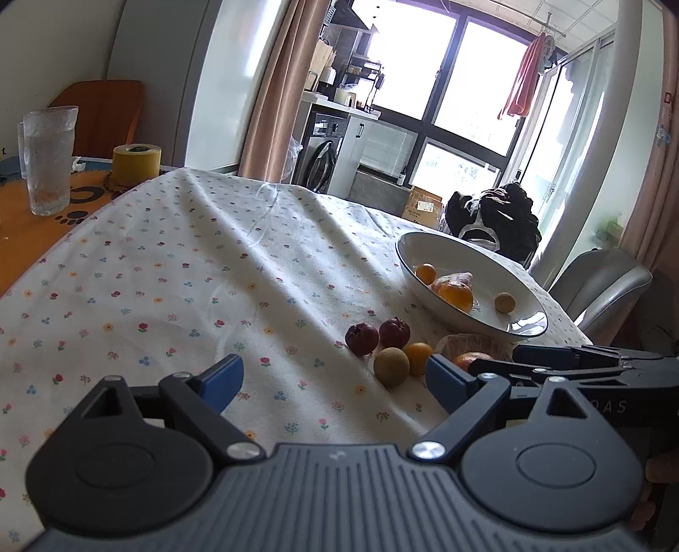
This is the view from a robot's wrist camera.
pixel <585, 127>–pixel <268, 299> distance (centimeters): 175.3
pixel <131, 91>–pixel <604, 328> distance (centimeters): 174.0
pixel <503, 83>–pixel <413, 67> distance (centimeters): 82.0
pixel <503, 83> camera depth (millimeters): 2029
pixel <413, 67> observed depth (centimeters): 231.6
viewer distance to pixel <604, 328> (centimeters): 75.6
